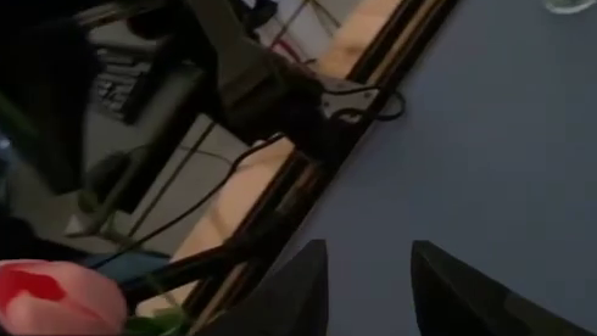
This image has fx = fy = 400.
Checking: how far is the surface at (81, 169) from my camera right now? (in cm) approx. 22.7 cm
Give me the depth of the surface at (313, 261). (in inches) approx. 3.5 in
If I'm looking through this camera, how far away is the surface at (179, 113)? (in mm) approx. 728 mm
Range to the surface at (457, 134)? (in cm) approx. 39.6 cm
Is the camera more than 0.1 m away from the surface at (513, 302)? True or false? false
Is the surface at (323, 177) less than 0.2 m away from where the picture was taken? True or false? false
